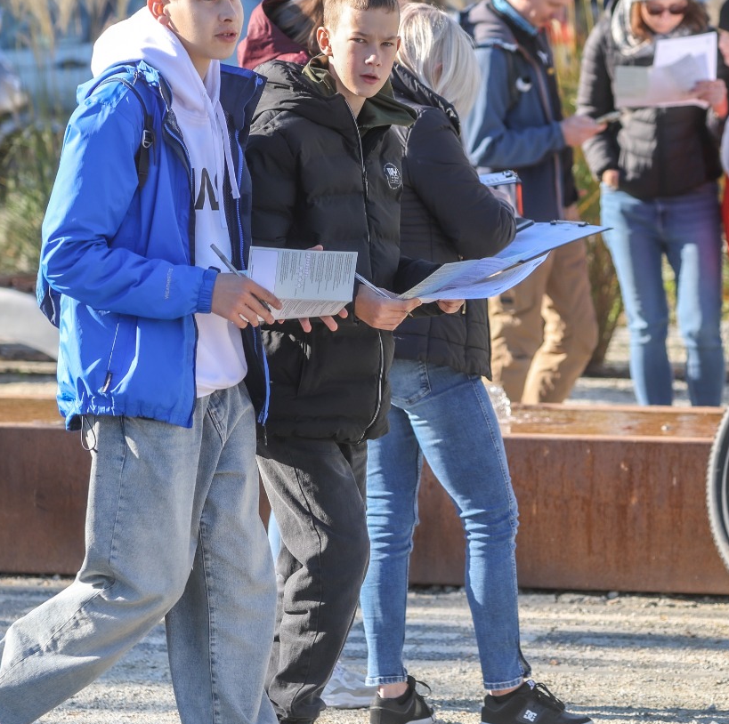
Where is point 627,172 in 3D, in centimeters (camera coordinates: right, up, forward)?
(101, 72, 1229)

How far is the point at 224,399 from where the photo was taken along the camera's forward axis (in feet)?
20.0

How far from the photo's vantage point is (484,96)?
457 inches

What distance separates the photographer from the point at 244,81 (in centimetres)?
625

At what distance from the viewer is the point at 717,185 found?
1251cm

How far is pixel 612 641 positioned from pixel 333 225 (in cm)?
299

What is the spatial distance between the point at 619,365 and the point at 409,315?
10955mm

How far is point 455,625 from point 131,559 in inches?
146

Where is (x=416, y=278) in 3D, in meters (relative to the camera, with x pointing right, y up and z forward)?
(0.11, 0.18, 6.78)

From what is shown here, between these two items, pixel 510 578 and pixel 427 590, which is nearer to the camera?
pixel 510 578

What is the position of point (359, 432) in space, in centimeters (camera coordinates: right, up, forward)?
(-1, -14, 657)

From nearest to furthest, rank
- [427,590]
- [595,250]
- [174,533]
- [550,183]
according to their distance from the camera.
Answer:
[174,533]
[427,590]
[550,183]
[595,250]

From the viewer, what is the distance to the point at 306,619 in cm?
661

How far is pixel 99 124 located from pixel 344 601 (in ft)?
4.56

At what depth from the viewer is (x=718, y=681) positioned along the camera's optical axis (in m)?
8.38

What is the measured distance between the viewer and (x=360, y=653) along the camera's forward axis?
896 cm

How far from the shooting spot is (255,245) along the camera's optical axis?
6309 millimetres

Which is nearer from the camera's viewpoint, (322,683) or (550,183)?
(322,683)

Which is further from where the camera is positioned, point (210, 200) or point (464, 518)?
point (464, 518)

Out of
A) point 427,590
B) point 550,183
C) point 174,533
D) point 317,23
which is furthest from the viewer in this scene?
point 550,183

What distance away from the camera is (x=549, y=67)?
39.7 feet

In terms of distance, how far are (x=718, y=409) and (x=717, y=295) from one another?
3.03ft

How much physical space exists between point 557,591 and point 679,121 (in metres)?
2.67
